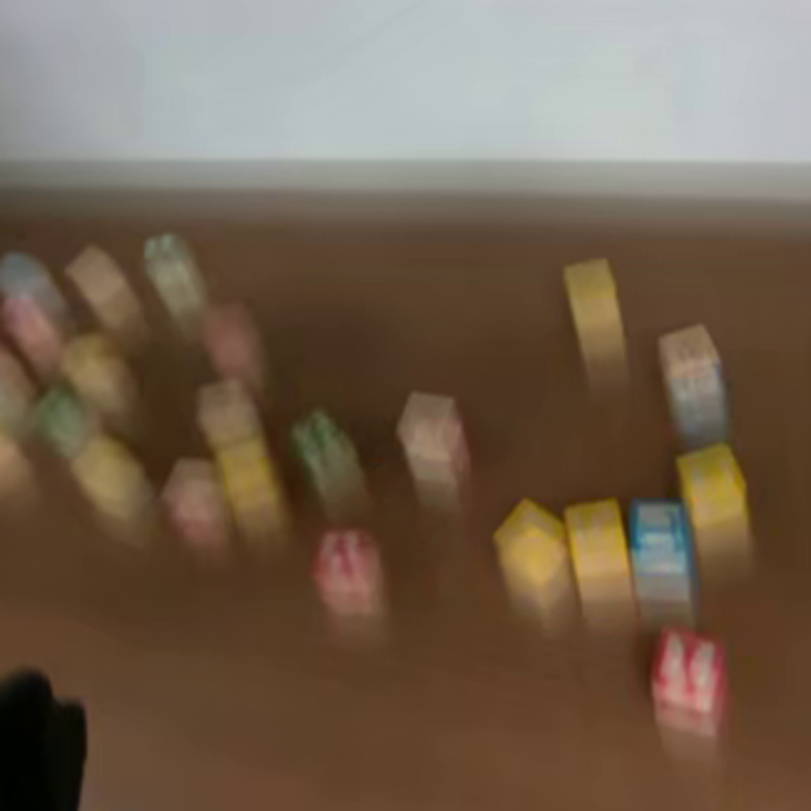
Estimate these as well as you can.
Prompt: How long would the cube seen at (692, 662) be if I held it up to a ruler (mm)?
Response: 50 millimetres

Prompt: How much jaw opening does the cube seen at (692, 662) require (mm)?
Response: 35 millimetres

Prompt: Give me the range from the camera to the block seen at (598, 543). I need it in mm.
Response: 449 millimetres

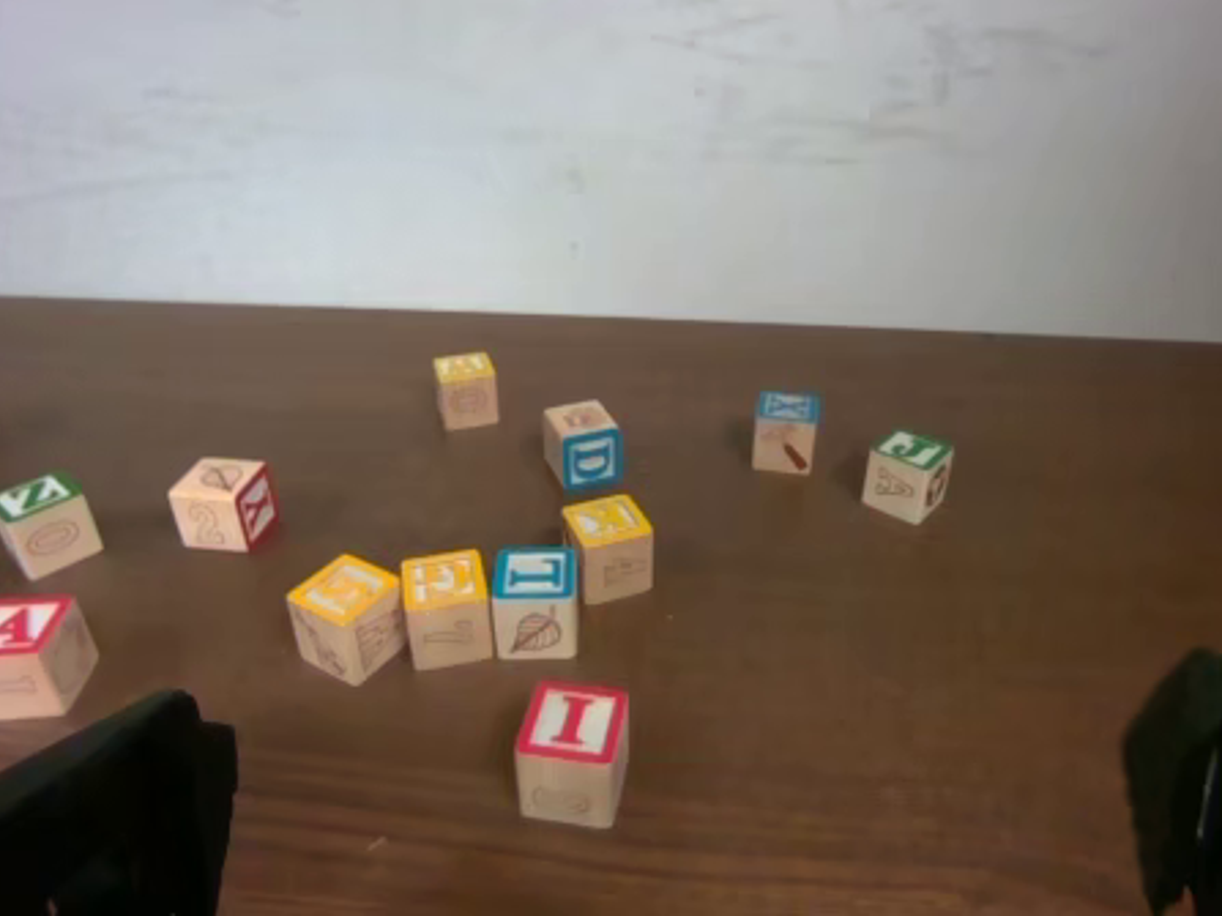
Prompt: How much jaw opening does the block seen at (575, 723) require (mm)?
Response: 33 millimetres

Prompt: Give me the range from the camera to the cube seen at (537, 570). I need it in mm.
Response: 339 millimetres

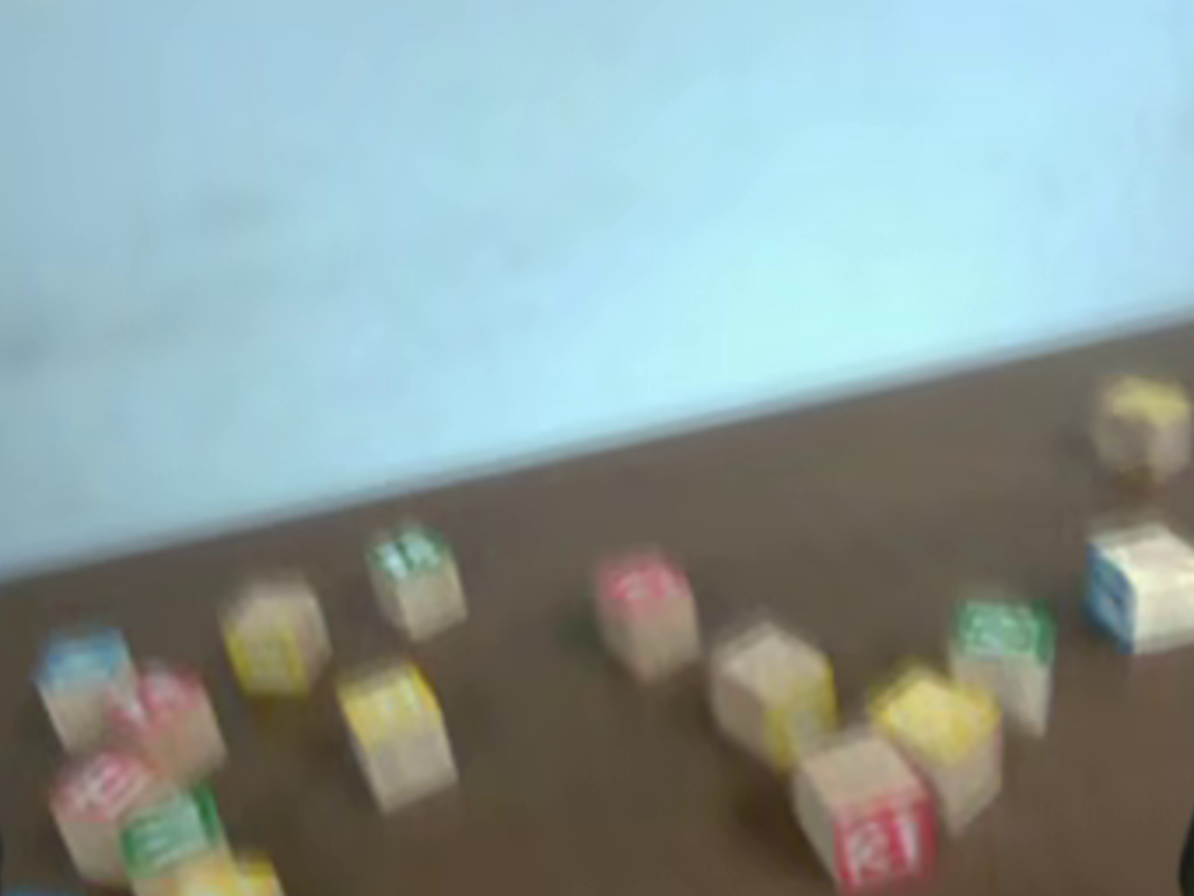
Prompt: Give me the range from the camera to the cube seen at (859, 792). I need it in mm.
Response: 340 millimetres

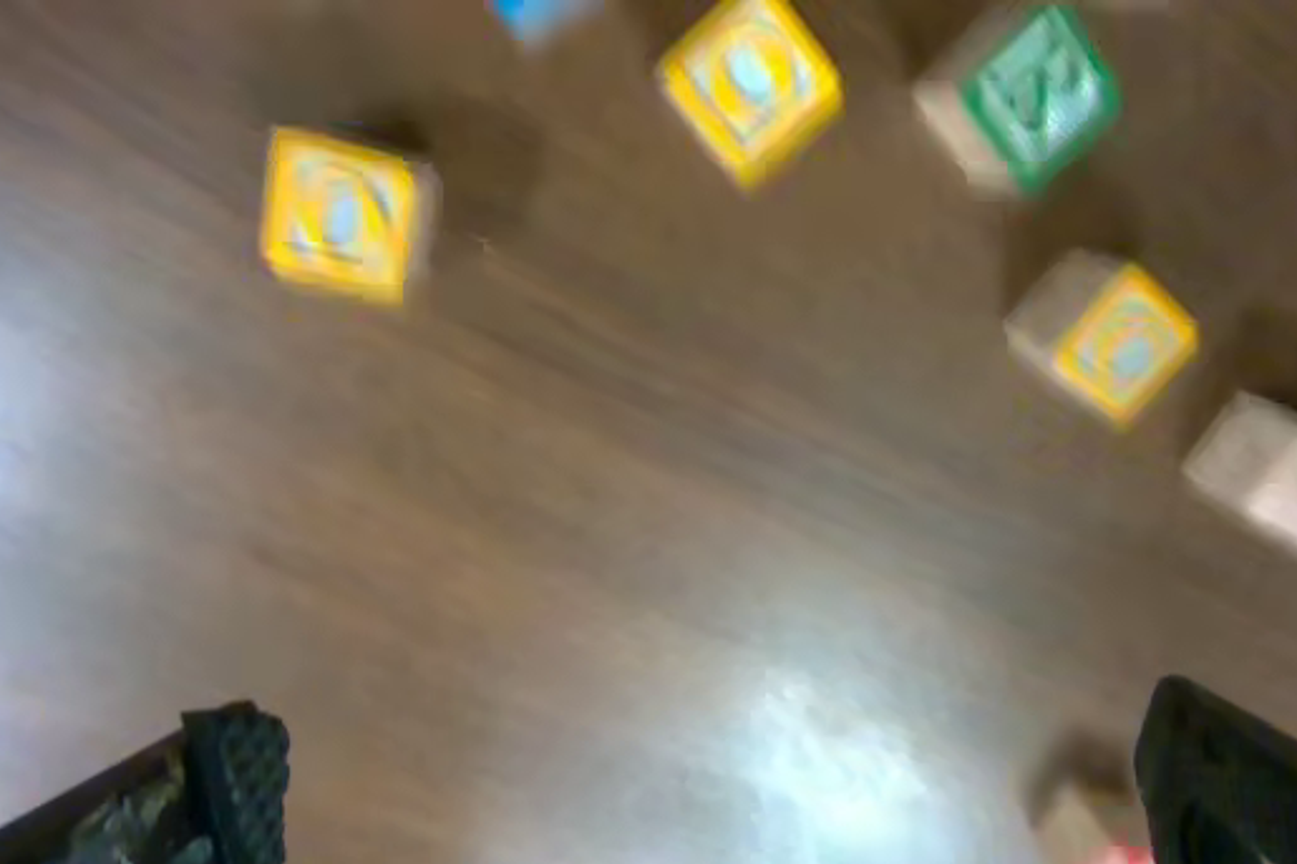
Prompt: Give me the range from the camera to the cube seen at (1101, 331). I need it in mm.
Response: 212 millimetres

